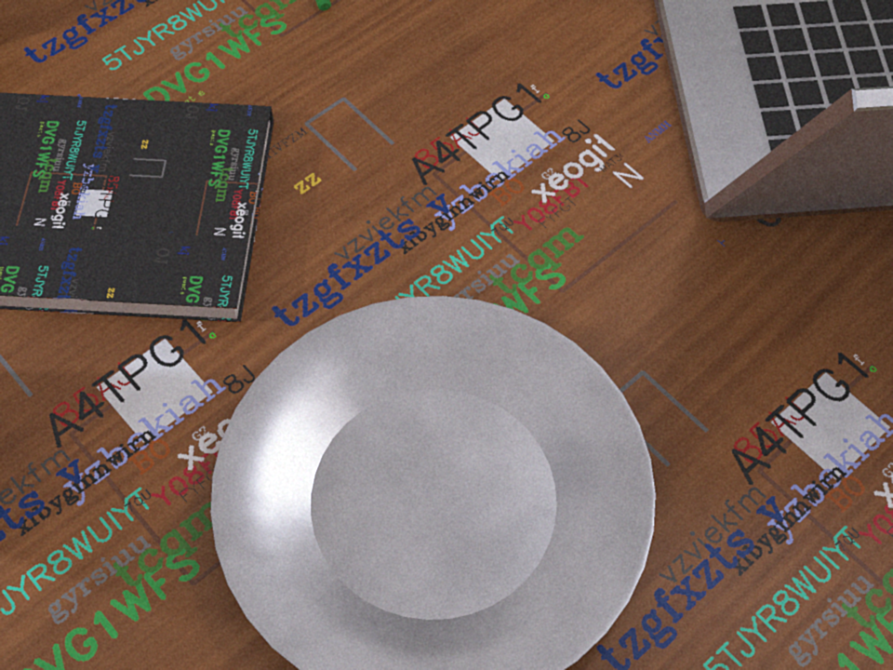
the plate at pixel column 433, row 493 to the spot at pixel column 363, row 328 straight line:
8.7 cm.
estimated depth of the spot at pixel column 330, row 433:
58.7 cm.
closer to camera (the spot at pixel column 782, row 17 vs the spot at pixel column 363, row 328):
The spot at pixel column 363, row 328.
the spot at pixel column 245, row 576 or the spot at pixel column 797, row 74 in front:
The spot at pixel column 245, row 576.
camera-to-plate at pixel column 433, row 493 distance:
57.3 cm.
distance camera to the spot at pixel column 302, row 558:
55.4 cm.
the spot at pixel column 470, row 368 depth estimate:
60.0 cm.
